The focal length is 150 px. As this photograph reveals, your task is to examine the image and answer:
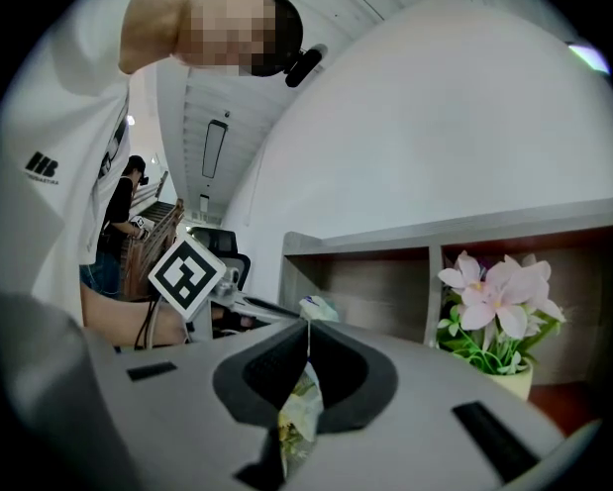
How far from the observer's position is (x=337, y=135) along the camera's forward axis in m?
0.484

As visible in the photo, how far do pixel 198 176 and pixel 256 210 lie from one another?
2.644 m

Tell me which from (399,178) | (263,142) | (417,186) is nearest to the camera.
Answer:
(417,186)

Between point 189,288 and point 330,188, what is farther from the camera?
point 330,188

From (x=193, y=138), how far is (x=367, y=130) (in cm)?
252.1

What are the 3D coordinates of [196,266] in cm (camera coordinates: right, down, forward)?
(-10.8, 2.1, 12.8)

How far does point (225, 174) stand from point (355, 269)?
10.414 ft

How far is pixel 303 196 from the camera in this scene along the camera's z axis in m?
0.588

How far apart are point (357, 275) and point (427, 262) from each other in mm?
155

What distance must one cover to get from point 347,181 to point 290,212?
311 mm

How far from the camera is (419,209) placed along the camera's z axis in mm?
242

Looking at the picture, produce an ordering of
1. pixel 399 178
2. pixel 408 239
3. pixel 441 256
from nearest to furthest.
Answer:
pixel 441 256, pixel 408 239, pixel 399 178

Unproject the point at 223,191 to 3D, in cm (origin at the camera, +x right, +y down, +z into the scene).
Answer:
(-199.8, -130.1, 322.0)

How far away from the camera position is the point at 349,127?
43.8 centimetres

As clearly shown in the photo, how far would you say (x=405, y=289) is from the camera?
0.802 ft

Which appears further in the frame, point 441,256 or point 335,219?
point 335,219

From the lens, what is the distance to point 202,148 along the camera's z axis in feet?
6.059

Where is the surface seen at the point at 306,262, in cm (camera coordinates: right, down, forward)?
(0.0, 4.6, 39.5)

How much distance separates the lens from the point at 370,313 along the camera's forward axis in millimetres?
288

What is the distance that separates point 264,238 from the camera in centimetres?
84.9

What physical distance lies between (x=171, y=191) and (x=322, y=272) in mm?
4666

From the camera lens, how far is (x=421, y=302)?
216 millimetres
